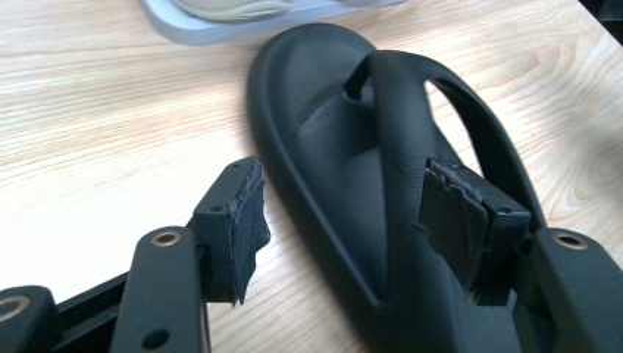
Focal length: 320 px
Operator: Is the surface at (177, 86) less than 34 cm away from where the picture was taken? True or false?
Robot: true
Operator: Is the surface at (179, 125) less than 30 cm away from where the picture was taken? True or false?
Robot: true
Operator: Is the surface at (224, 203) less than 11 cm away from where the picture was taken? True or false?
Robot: true
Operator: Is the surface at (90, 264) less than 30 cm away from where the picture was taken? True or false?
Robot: true
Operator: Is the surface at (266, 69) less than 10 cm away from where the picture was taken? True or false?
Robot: false
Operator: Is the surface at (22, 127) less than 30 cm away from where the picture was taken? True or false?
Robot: true
